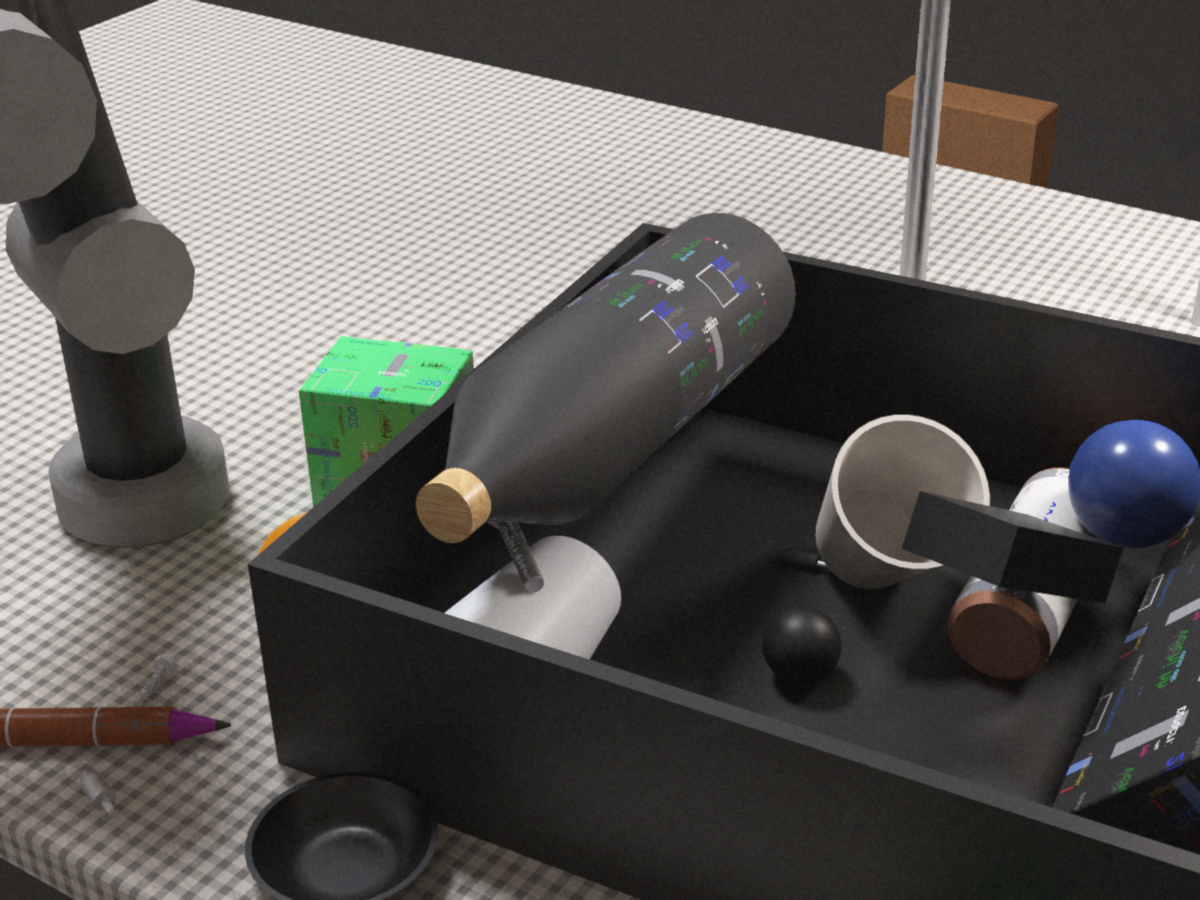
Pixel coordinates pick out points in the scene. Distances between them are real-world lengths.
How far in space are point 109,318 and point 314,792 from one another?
0.291m

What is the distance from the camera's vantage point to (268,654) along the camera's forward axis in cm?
83.1

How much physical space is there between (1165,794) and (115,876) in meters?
0.461

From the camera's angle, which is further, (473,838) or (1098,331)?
(1098,331)

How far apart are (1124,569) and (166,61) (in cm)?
110.1

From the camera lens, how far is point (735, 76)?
3.953 metres

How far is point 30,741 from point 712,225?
45.7cm

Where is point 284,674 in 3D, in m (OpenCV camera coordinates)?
(-0.148, 0.105, 0.832)

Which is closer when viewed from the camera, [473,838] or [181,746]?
[473,838]

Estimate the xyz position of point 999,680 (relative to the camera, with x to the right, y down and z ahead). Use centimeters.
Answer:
(20.4, 11.8, 90.7)

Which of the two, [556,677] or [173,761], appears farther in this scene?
[173,761]

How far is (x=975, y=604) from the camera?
88.7 centimetres

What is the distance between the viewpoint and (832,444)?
3.609ft

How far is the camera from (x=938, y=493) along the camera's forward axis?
954 mm

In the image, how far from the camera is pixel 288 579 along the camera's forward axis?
2.614ft

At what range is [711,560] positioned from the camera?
3.280ft

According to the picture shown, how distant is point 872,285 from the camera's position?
1.037 meters
